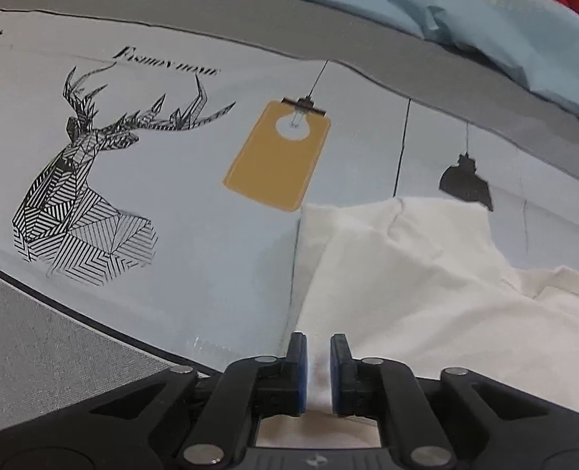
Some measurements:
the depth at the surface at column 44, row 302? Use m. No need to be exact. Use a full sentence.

From the viewpoint of this photo, the surface at column 44, row 302 is 0.22 meters away.

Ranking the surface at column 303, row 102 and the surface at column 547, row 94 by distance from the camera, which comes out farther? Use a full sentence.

Ranking the surface at column 303, row 102 and the surface at column 547, row 94 by depth, the farther comes out as the surface at column 547, row 94.

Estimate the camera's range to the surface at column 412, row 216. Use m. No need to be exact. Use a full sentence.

The depth of the surface at column 412, row 216 is 0.28 meters.

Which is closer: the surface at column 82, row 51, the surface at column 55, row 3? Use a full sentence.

Between the surface at column 82, row 51 and the surface at column 55, row 3, the one that comes first in depth is the surface at column 82, row 51.

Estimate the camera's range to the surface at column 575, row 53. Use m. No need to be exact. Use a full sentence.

The surface at column 575, row 53 sits 0.42 meters from the camera.

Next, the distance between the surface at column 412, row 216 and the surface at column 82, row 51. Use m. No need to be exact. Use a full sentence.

Measured point to point, the surface at column 412, row 216 and the surface at column 82, row 51 are 0.39 meters apart.

